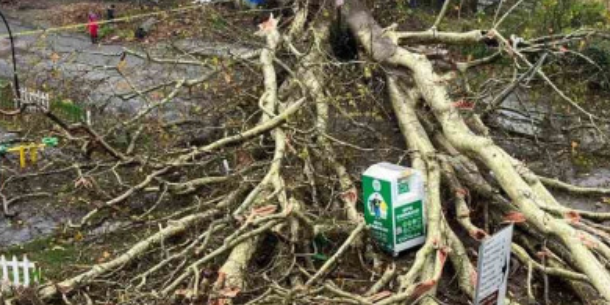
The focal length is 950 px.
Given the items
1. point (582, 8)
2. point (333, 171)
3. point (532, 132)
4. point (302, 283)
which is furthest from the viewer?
point (582, 8)

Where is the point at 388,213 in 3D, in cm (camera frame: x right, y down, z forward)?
(98, 71, 1114)

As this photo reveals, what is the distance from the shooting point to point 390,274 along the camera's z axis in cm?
1042

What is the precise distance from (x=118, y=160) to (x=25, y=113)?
4946mm

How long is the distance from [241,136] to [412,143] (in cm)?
233

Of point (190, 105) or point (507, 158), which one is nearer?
point (507, 158)

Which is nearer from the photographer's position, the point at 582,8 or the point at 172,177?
the point at 172,177

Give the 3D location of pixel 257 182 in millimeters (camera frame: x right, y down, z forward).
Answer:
(-606, 376, 12016)

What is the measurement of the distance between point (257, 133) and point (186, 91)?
4.46 meters

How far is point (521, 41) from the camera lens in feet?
47.3

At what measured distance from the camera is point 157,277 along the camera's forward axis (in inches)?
429

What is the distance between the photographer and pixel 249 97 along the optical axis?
14865 mm

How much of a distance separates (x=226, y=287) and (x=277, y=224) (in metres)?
1.18

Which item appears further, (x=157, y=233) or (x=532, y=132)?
(x=532, y=132)

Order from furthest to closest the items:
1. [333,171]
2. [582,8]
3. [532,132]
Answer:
[582,8] → [532,132] → [333,171]

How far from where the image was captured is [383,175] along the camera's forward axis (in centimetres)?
1105

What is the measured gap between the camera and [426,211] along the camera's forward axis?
452 inches

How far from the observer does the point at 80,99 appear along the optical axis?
18.3 m

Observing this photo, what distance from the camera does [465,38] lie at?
14.9 meters

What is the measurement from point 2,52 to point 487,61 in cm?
1319

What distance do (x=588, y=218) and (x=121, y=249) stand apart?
20.0 feet

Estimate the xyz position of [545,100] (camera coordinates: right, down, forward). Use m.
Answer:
(4.77, -1.03, 18.88)

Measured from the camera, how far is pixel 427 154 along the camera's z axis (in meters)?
12.0
